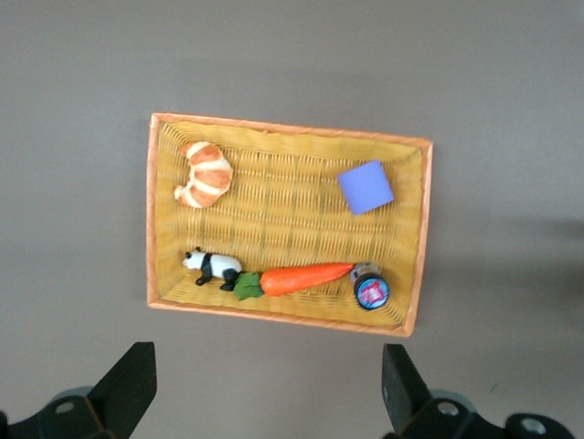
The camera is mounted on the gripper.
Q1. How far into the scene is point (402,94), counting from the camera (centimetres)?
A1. Around 58.4 centimeters

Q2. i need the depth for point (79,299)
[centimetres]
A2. Around 64.5 centimeters

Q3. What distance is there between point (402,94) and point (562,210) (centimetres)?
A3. Around 30.8 centimeters

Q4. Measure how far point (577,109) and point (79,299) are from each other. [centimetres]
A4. Around 84.5 centimeters

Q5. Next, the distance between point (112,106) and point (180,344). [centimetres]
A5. Around 40.2 centimeters

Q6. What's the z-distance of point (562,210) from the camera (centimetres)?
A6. Around 59.3 centimeters

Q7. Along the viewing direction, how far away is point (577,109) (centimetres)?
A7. Around 57.5 centimeters

